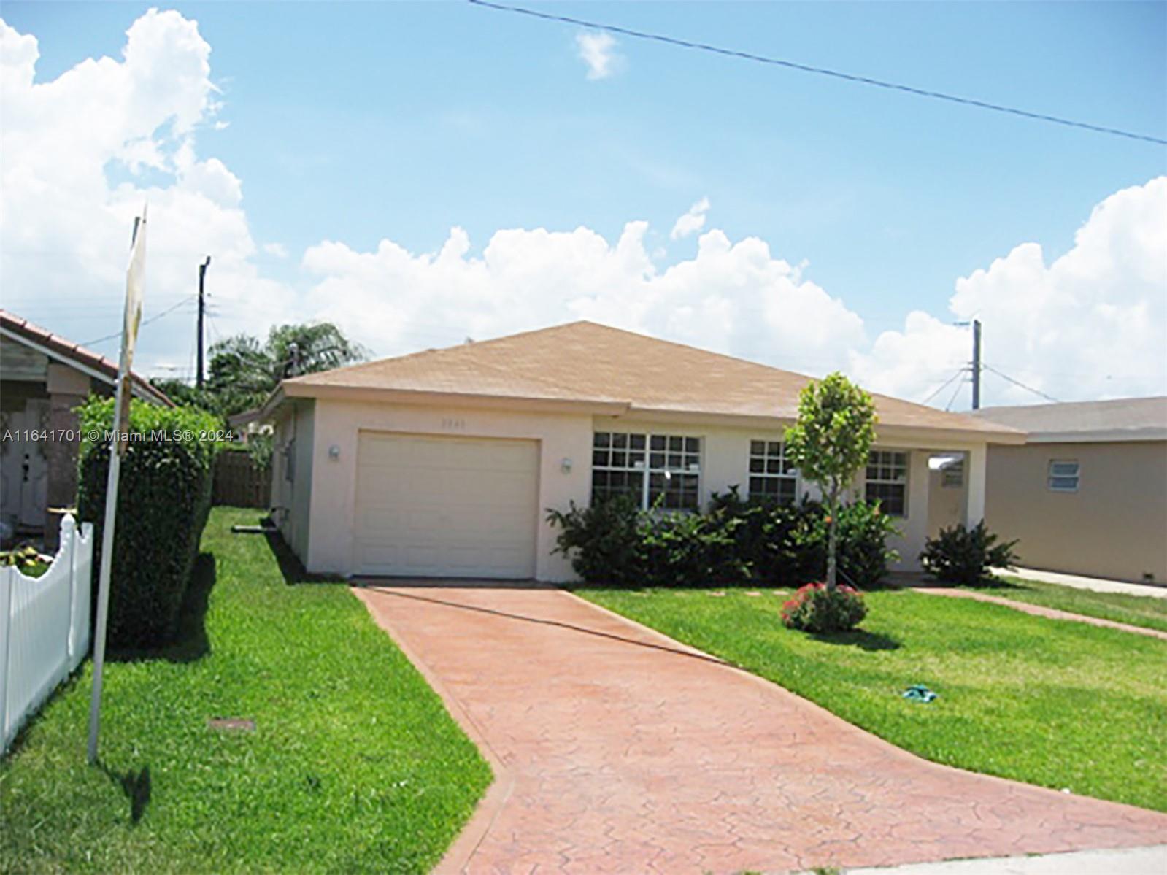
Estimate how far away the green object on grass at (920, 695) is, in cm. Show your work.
Edges: (903, 691), (938, 696)
True size ≈ 31.8 cm
Size in the image = sqrt((938 - 903)^2 + (696 - 691)^2) = 35 px
Focal length ≈ 1070 px
Distance from the camera = focal length * true size / size in the image = 1070 * 31.8 / 35 = 972.2 cm
